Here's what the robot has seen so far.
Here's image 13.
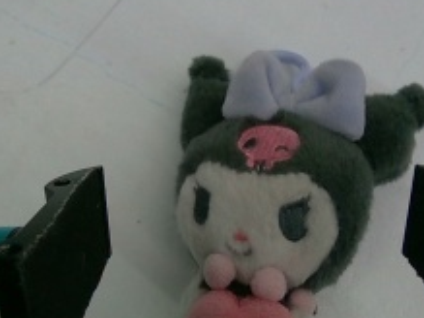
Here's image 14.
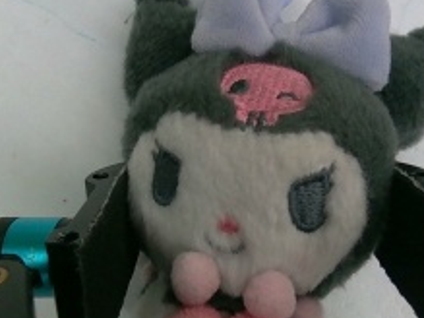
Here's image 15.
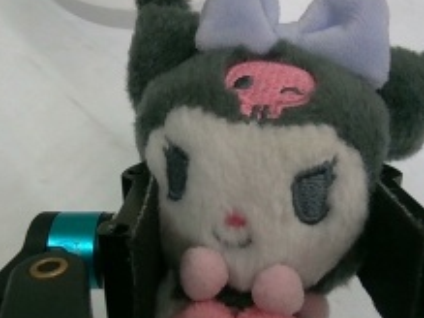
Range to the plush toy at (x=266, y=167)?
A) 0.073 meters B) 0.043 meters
A)
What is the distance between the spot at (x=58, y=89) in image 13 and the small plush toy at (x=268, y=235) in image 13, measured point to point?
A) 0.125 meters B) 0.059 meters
A)
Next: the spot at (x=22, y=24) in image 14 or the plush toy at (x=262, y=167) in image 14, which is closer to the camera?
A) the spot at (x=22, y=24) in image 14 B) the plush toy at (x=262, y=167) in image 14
B)
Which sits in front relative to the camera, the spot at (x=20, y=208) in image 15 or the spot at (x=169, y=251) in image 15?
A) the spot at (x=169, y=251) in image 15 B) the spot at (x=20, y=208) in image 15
A)
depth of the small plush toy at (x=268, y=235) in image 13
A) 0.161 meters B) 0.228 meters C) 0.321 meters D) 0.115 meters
D)
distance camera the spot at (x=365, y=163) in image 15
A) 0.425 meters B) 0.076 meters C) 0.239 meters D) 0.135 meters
B)
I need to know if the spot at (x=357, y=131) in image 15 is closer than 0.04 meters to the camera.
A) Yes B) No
B)
